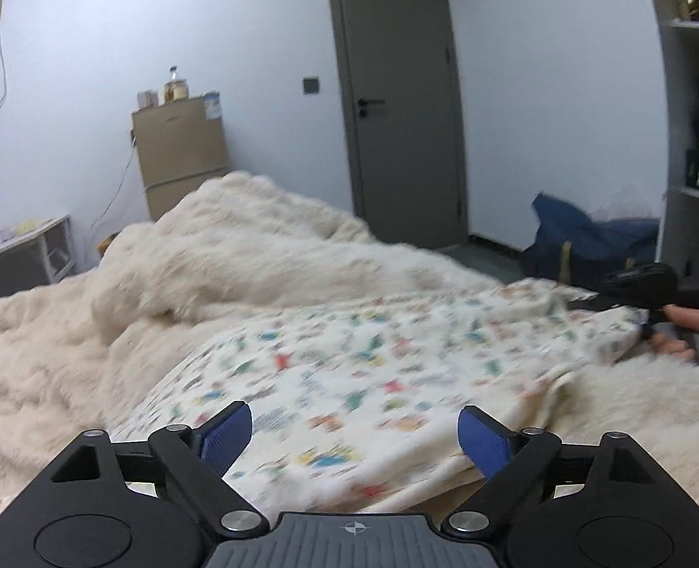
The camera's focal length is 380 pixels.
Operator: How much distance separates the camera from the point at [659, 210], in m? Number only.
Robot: 1.28
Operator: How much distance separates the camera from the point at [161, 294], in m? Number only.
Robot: 0.47
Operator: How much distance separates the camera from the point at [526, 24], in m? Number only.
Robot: 1.63
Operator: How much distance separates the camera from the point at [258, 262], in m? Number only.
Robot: 0.48
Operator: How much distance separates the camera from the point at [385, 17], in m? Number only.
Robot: 1.99
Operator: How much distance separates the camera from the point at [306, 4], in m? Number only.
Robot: 1.81
